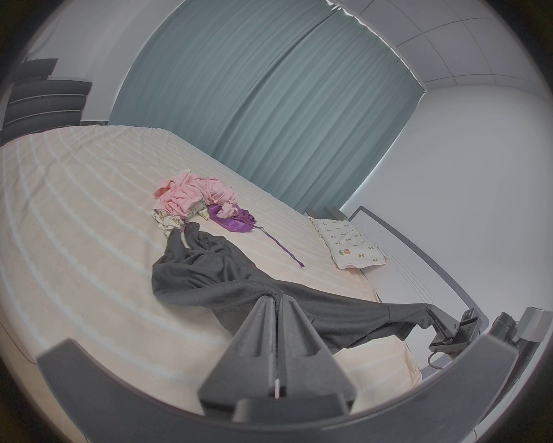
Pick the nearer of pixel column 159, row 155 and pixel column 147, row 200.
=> Pixel column 147, row 200
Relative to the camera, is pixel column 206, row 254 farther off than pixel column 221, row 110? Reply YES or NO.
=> NO
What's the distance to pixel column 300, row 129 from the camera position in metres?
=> 1.40 meters
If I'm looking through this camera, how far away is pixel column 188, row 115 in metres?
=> 1.24 meters
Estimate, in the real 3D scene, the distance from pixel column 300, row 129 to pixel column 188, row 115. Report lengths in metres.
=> 1.22 meters
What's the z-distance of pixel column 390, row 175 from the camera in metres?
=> 1.29 meters
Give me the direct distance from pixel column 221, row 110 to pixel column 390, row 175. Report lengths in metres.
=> 1.88 meters
